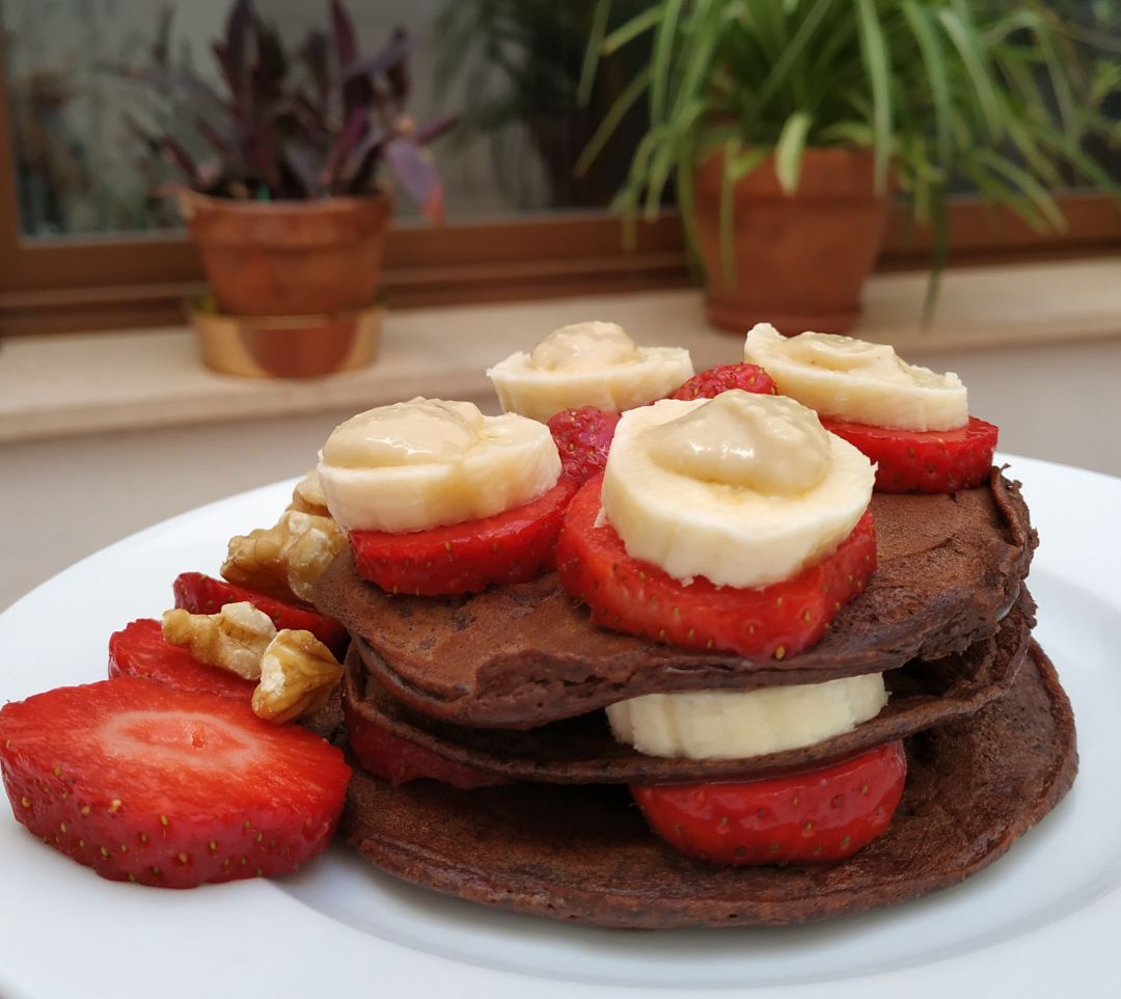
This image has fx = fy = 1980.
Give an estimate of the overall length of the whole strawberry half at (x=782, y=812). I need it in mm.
34 millimeters
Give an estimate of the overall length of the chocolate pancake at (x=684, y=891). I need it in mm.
95 millimeters
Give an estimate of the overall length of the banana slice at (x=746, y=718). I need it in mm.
37 millimeters
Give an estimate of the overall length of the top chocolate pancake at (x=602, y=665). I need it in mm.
90 millimeters
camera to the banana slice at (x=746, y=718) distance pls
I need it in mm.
262 millimeters
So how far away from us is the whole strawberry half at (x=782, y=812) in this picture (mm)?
263 millimeters
